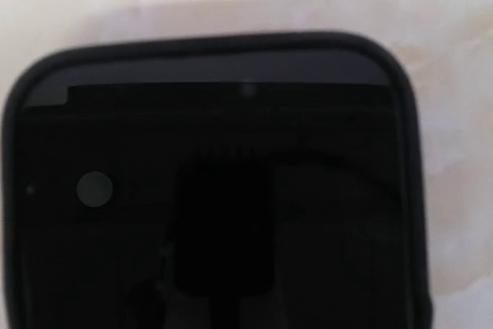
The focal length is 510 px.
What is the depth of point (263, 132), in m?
0.09
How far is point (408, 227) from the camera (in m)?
0.09
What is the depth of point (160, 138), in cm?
8.7
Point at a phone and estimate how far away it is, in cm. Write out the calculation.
Position in the image: (216, 267)
Edge pixels: (4, 238), (424, 231)
Span in the image = sqrt((424 - 4)^2 + (238 - 231)^2) = 420 px
Real span ≈ 7.9 cm
Distance from the camera = focal length * real span / span in the image = 510 * 7.9 / 420 = 9.6 cm
